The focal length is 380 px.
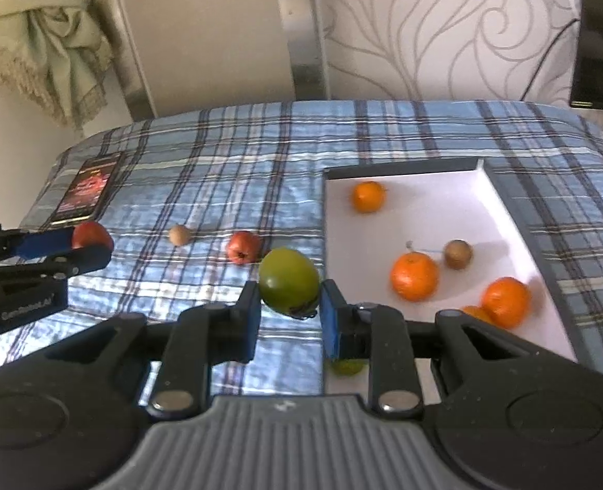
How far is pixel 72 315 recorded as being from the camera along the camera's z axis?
0.339m

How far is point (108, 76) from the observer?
0.645 m

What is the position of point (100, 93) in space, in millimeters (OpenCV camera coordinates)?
(-375, -273, 607)

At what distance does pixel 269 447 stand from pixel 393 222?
34.6 centimetres

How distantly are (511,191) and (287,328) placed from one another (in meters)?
0.290

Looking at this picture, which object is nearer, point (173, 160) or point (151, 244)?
point (151, 244)

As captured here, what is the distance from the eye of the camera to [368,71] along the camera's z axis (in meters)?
0.652

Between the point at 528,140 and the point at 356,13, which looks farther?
the point at 356,13

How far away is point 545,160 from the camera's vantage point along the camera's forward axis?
16.55 inches

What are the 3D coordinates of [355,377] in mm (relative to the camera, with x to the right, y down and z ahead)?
(39, 95, 264)

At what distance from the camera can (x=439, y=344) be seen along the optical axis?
8.4 cm

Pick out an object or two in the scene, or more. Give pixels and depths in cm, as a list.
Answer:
- round oranges [413, 276]: 29.0 cm
- lit black smartphone [88, 191]: 49.3 cm
- small tan round fruit [179, 235]: 39.0 cm
- small brown fruit [457, 254]: 31.1 cm
- small red fruit [244, 246]: 35.6 cm
- smooth round green fruit [289, 280]: 14.3 cm

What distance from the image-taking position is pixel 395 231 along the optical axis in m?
0.369

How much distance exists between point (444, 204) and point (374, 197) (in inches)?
2.99

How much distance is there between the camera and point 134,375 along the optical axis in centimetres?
7.3

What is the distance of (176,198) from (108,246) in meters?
0.212

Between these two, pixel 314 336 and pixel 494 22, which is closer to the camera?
pixel 314 336

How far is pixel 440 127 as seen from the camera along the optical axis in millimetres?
500
